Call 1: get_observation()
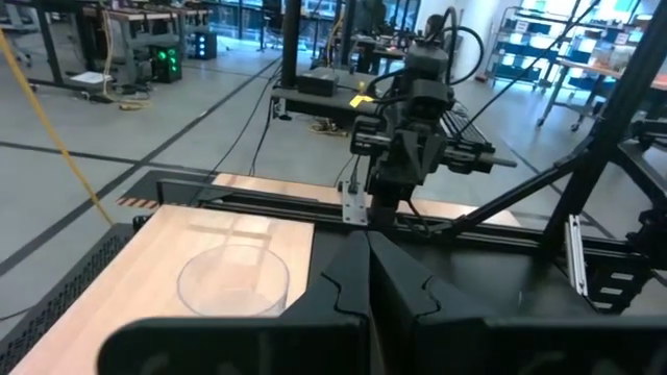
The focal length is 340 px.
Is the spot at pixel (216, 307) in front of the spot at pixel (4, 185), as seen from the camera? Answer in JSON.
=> {"estimate": true}
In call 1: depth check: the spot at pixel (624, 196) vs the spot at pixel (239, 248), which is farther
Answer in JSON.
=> {"estimate": "spot at pixel (624, 196)"}
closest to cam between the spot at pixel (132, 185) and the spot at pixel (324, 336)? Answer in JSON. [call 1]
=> {"estimate": "spot at pixel (324, 336)"}
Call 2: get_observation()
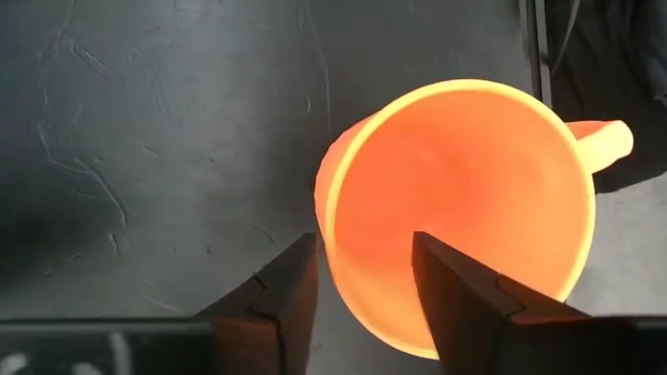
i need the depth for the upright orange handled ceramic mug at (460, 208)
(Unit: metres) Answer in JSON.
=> {"estimate_m": 0.16}
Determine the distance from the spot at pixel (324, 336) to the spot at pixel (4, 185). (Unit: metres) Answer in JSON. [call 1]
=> {"estimate_m": 2.79}
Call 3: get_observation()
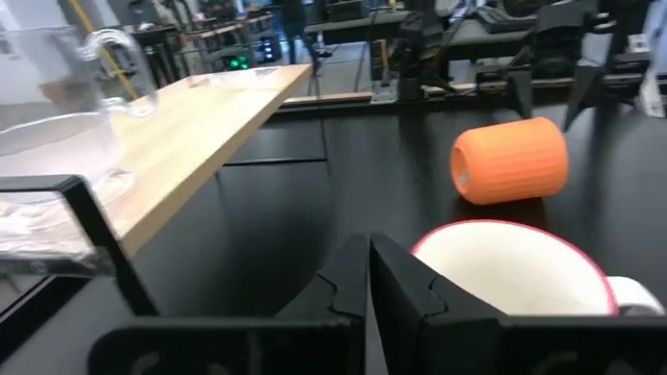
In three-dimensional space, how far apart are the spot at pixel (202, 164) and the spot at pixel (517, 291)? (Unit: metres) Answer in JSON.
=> {"estimate_m": 0.19}
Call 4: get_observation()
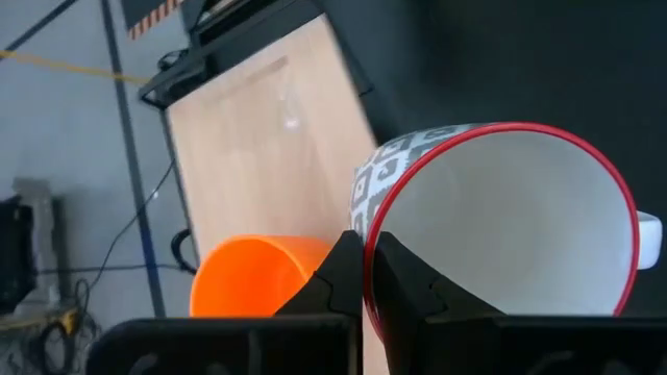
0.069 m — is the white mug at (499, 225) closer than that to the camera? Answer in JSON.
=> {"estimate": false}
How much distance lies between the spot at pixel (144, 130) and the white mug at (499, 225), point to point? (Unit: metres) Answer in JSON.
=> {"estimate_m": 1.85}
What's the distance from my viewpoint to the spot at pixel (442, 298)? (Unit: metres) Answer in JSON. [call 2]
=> {"estimate_m": 0.08}
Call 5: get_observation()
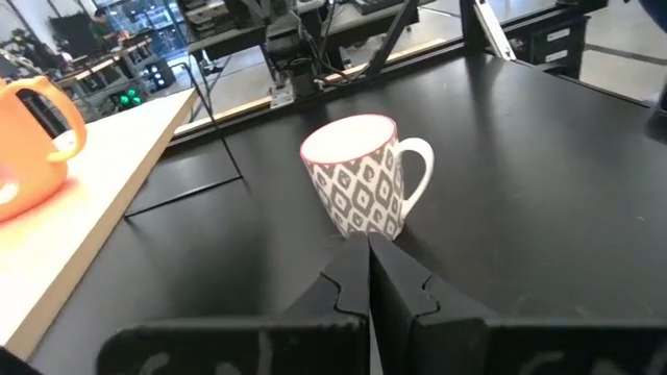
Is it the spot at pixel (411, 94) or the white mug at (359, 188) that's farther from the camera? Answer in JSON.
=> {"estimate": "spot at pixel (411, 94)"}
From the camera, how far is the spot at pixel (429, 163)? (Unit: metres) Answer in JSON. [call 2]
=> {"estimate_m": 0.17}
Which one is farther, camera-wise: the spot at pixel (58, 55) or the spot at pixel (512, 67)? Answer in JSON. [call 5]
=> {"estimate": "spot at pixel (58, 55)"}
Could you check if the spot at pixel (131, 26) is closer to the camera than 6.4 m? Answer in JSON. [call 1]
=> {"estimate": true}
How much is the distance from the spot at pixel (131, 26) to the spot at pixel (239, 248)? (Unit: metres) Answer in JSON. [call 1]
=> {"estimate_m": 4.85}
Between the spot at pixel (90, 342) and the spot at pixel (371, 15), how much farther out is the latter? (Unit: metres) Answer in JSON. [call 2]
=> {"estimate_m": 0.15}
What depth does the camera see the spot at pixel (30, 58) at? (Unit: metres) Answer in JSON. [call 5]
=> {"estimate_m": 3.78}
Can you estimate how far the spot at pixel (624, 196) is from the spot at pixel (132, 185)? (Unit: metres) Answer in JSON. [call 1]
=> {"estimate_m": 4.28}
